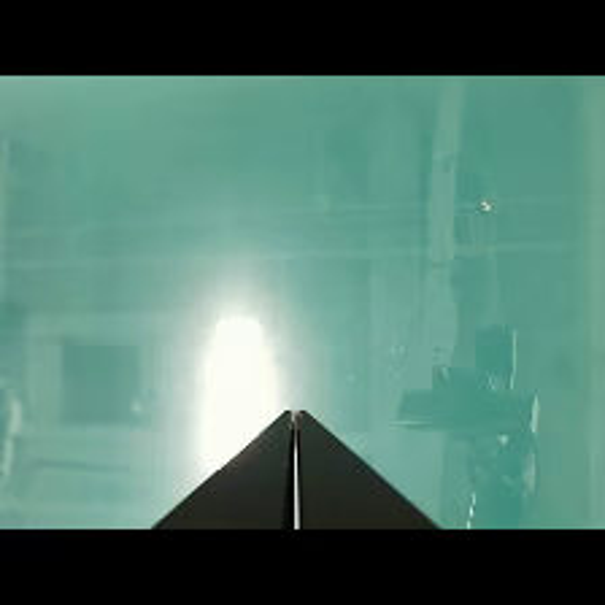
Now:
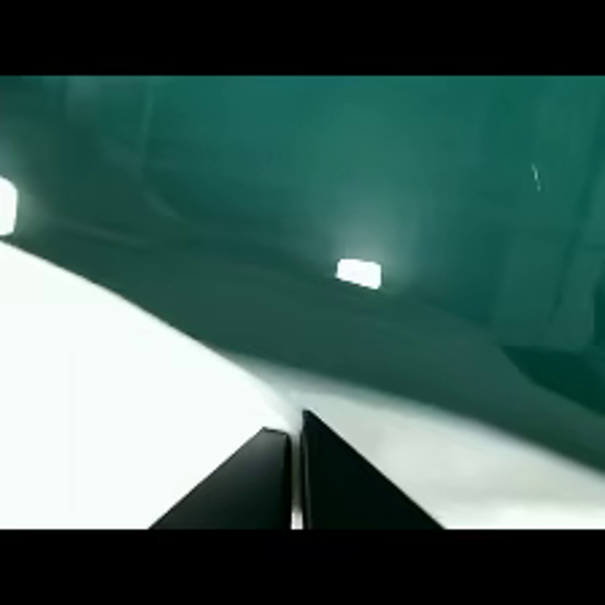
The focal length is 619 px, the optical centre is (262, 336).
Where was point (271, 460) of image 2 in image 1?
on the gripper
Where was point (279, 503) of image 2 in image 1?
on the gripper
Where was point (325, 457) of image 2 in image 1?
on the gripper
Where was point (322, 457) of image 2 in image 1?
on the gripper
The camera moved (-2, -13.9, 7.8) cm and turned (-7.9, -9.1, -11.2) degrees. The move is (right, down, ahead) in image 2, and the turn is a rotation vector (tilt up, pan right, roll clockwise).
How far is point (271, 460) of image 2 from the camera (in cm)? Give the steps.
Match in image 1: it moves with the camera, so can't triangulate
Estimated depth ≈ 13.2 cm
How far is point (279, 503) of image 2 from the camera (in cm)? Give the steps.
Match in image 1: it moves with the camera, so can't triangulate
Estimated depth ≈ 11.3 cm
